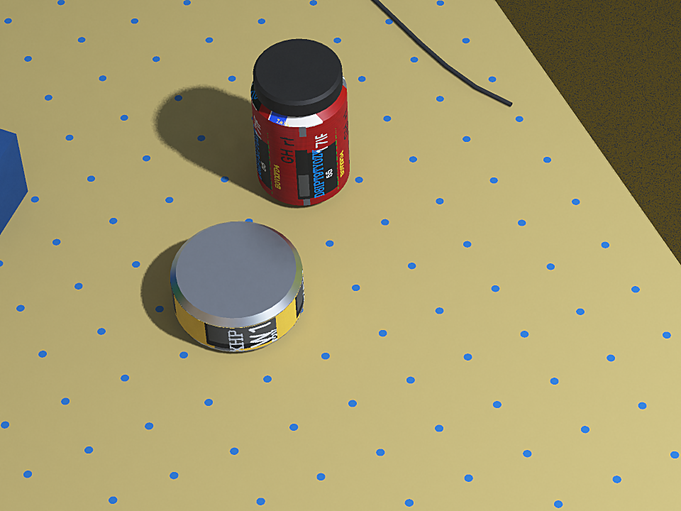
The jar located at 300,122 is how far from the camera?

roughly 5.1 ft

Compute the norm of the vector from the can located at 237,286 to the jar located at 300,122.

roughly 0.4 ft

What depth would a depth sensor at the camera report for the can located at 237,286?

roughly 5.1 ft

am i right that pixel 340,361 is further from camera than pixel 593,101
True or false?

false

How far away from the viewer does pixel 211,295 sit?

roughly 5.0 ft

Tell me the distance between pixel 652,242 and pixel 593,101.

roughly 3.6 ft

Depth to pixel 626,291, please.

roughly 5.2 ft

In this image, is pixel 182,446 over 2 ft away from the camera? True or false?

true

